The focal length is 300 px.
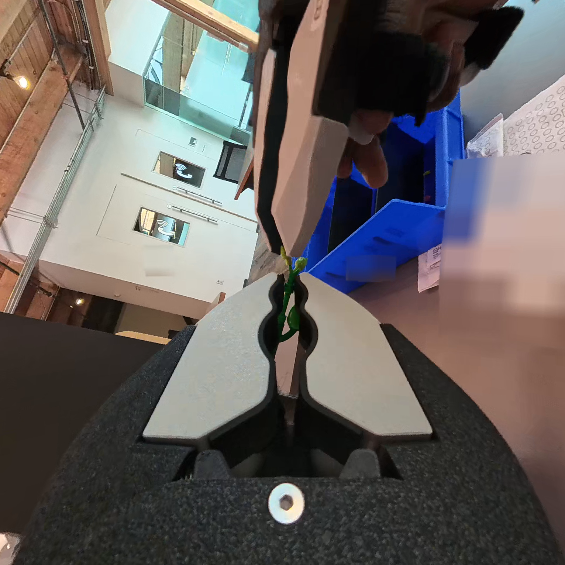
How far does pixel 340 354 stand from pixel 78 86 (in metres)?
6.463

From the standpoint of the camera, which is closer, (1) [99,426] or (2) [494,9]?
(1) [99,426]

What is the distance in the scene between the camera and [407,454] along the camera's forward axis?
0.190 ft

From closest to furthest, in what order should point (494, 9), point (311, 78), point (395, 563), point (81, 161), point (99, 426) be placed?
1. point (395, 563)
2. point (99, 426)
3. point (311, 78)
4. point (494, 9)
5. point (81, 161)

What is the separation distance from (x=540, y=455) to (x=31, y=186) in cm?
560.4

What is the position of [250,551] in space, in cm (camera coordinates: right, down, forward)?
(-0.5, 4.0, 4.2)

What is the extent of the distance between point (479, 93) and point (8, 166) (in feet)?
16.618

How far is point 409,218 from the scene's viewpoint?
12.08 inches

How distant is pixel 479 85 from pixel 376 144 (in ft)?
1.197

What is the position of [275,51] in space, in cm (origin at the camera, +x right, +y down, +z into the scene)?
(-0.3, -10.1, 13.7)

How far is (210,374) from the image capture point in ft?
0.254

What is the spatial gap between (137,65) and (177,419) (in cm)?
612.9

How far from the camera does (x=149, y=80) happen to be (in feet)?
16.123

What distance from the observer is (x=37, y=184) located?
4268 millimetres

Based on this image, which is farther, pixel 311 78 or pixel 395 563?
pixel 311 78

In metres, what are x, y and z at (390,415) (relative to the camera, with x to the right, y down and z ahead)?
(0.025, 0.031, 0.065)

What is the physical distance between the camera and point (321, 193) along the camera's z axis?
0.117m

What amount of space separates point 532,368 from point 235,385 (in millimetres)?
263

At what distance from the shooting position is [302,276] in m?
0.121

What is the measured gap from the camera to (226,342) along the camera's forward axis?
0.089m

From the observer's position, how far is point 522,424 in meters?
0.221

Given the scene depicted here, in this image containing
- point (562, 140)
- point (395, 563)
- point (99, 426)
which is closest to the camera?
point (395, 563)

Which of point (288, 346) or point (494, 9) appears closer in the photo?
point (494, 9)
